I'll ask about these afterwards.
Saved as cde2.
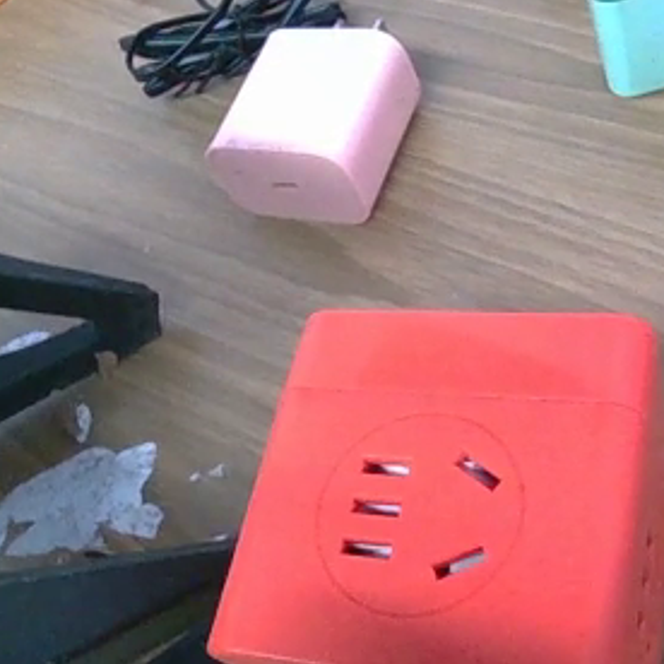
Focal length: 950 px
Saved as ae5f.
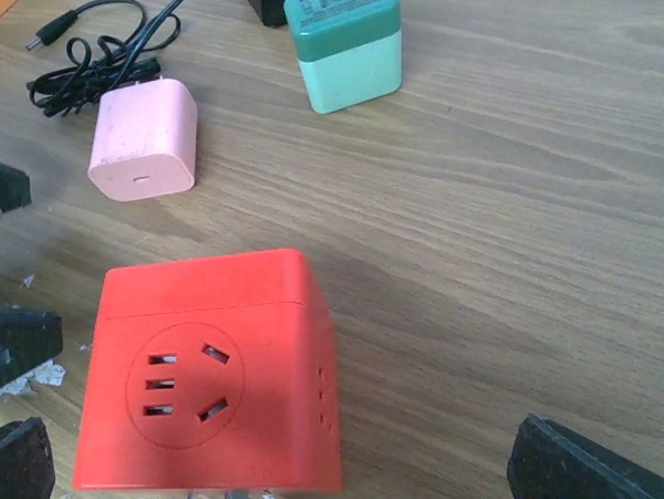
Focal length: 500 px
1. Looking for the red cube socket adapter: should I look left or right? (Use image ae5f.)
Left.
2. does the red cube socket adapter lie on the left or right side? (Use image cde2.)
Right.
